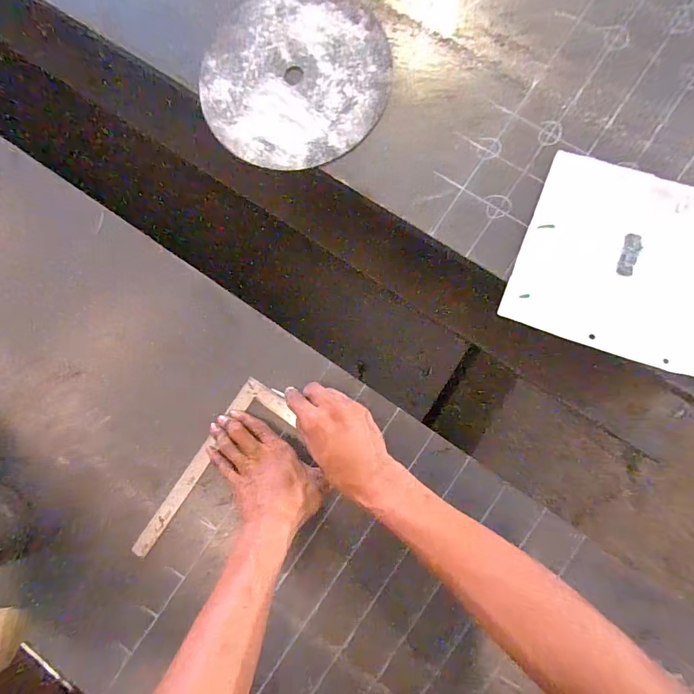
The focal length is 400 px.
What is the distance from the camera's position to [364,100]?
1.695 ft

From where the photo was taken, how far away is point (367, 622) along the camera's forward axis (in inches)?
18.34

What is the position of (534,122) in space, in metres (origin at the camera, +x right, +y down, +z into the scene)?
(0.219, -0.263, 0.500)

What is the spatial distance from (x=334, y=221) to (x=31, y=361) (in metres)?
0.45

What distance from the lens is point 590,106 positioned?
0.49m

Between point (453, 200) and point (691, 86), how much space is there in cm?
27.6

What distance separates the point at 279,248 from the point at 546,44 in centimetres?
39.8

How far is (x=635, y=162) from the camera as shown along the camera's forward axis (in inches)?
19.14

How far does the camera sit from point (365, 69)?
0.52 meters

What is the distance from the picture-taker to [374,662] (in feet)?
1.48

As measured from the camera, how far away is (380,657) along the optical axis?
1.484 feet

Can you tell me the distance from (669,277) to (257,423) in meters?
0.49

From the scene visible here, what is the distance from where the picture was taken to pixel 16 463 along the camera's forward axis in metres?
0.48

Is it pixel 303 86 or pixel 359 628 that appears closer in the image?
pixel 359 628

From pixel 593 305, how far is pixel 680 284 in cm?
8.7

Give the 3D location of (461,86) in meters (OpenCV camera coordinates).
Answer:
(0.137, -0.315, 0.511)

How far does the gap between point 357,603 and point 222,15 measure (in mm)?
768

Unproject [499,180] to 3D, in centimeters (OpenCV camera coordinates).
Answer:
(18.2, -20.0, 50.7)

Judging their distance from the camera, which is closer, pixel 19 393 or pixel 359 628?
pixel 359 628

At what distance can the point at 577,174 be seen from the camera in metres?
0.49
